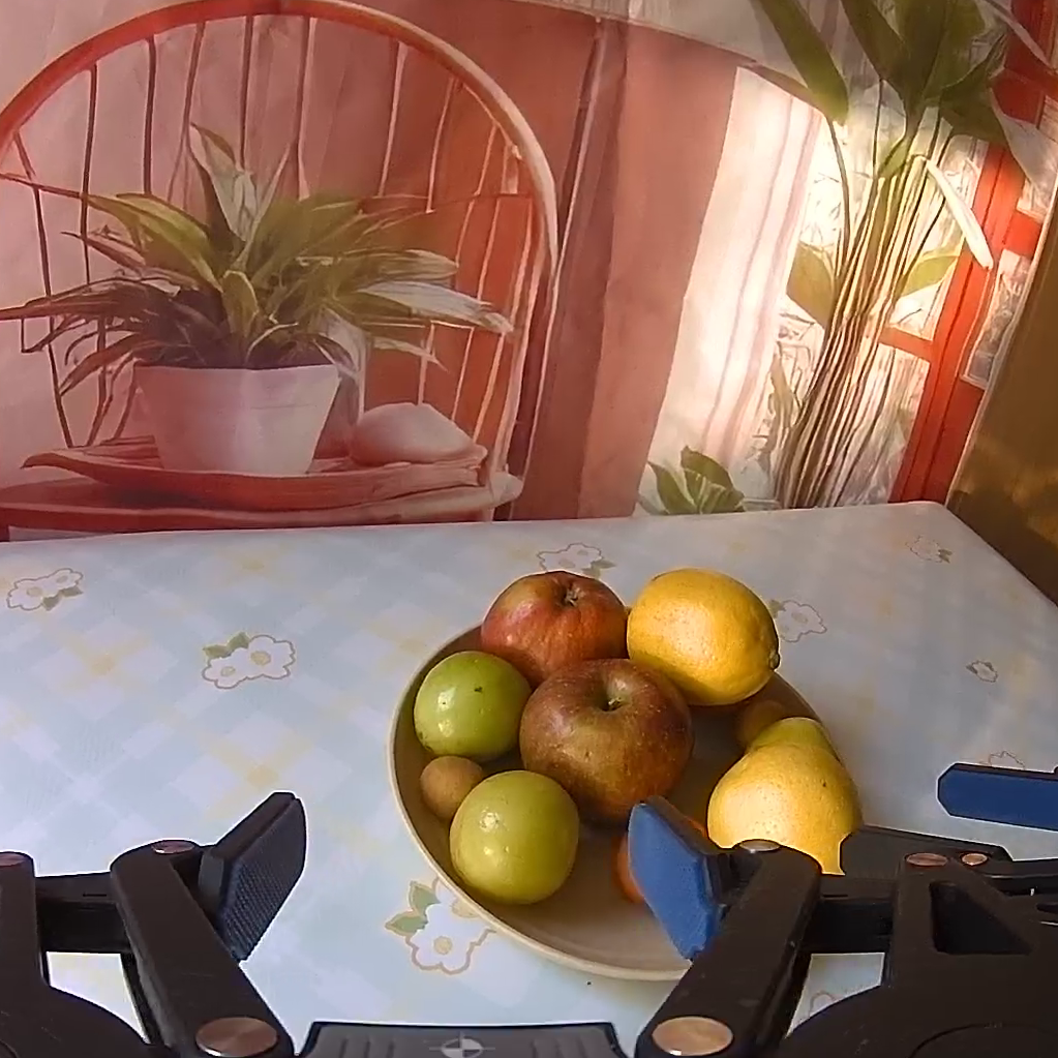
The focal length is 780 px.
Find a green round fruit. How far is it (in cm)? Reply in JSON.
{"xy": [516, 824], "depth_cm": 24.9}
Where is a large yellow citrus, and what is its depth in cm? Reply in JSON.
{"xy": [699, 629], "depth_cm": 29.0}
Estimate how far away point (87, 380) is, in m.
0.470
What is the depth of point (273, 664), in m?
0.364
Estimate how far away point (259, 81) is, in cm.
36.6
